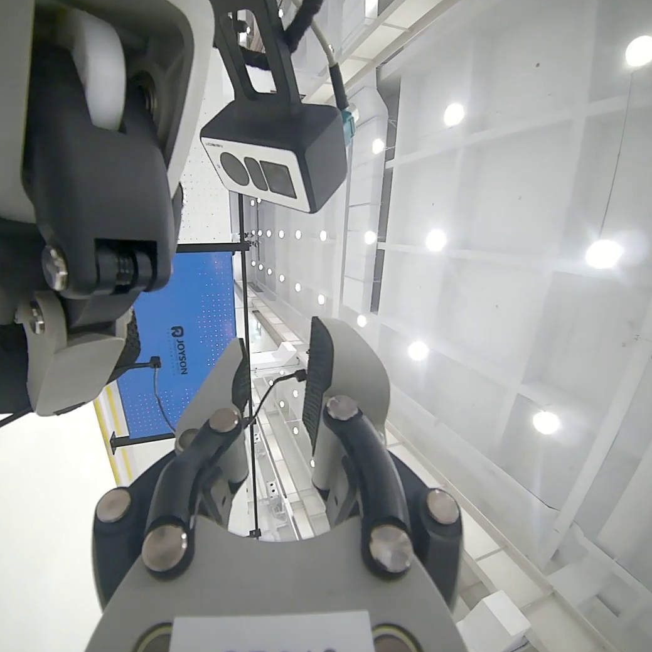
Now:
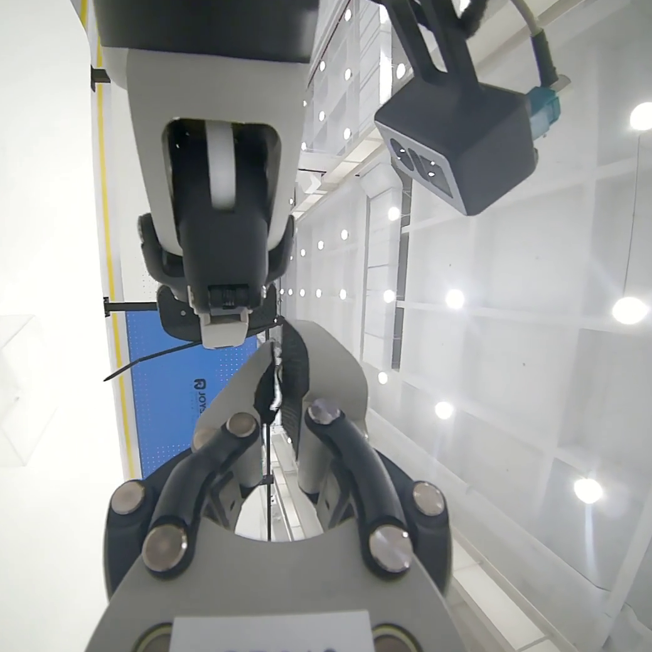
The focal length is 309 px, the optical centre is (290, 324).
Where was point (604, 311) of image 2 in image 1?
[579, 254]
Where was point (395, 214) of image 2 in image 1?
[379, 146]
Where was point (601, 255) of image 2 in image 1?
[582, 198]
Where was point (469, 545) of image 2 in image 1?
[434, 470]
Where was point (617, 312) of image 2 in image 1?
[591, 255]
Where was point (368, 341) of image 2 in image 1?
[348, 285]
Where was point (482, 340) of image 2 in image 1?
[458, 283]
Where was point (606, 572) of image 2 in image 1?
[558, 491]
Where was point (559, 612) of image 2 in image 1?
[514, 524]
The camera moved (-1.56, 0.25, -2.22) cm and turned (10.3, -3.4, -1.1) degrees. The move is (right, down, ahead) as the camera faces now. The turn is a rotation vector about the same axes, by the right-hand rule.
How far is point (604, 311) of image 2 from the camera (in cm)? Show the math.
In image 1: (579, 254)
Lens distortion: too large to triangulate
Estimated depth ≈ 250.2 cm
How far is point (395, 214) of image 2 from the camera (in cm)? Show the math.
In image 1: (379, 146)
Lens distortion: small
Corrected for the turn = (379, 146) rotated by (-10.3, 3.4, 1.1) degrees = (394, 213)
Shift in x = 394 - 395 = -1 px, too small to triangulate
Estimated depth ≈ 474.7 cm
